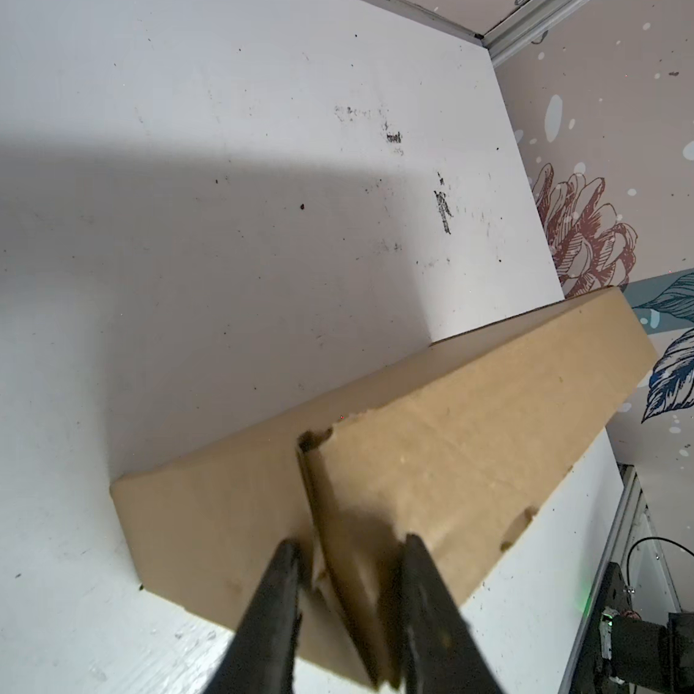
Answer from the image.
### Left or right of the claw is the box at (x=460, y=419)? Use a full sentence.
The lateral correction needed for the box at (x=460, y=419) is to the right.

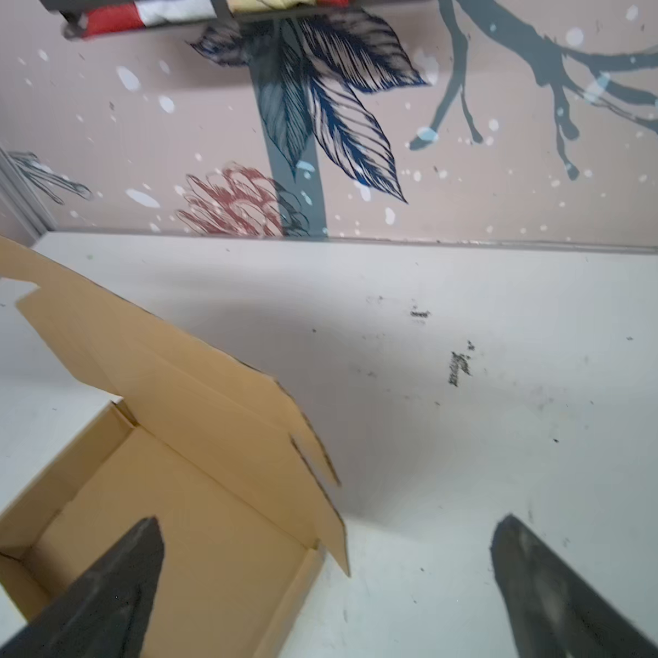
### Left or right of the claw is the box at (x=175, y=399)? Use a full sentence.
The lateral correction needed for the box at (x=175, y=399) is to the left.

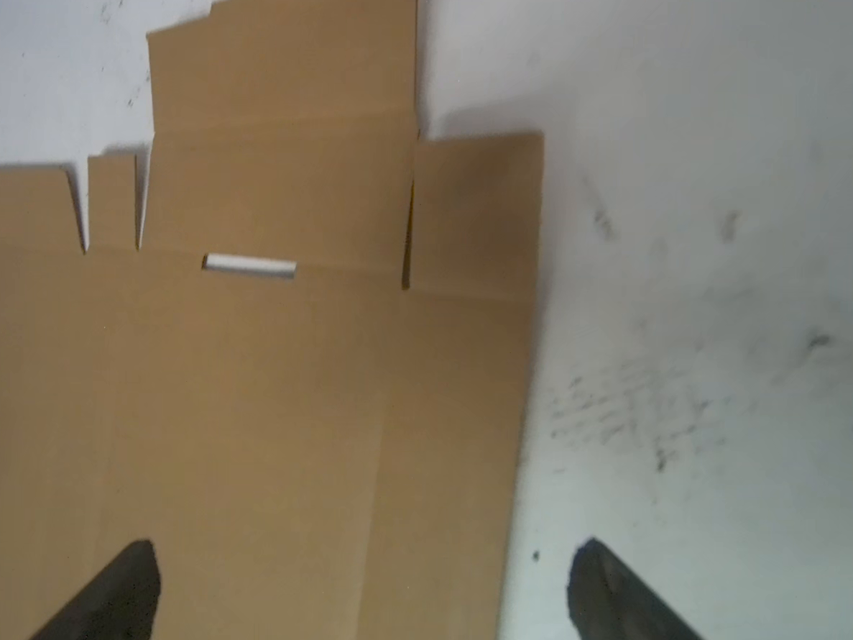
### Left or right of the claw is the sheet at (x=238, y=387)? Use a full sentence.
The lateral correction needed for the sheet at (x=238, y=387) is to the left.

